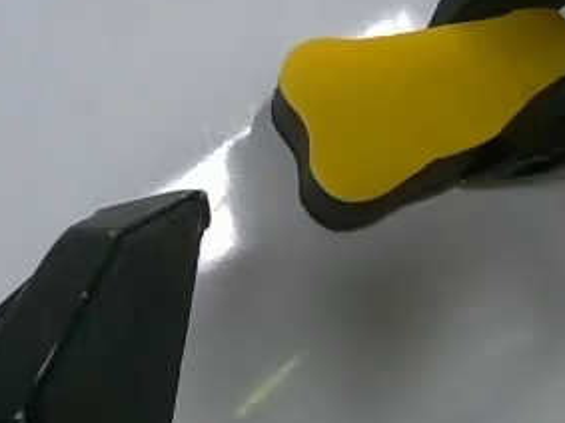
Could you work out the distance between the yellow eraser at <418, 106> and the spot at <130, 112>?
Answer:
Approx. 5.7 cm.
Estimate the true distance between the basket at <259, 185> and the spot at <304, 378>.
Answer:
Basket not found.
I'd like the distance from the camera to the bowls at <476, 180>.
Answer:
No bowls in this image.
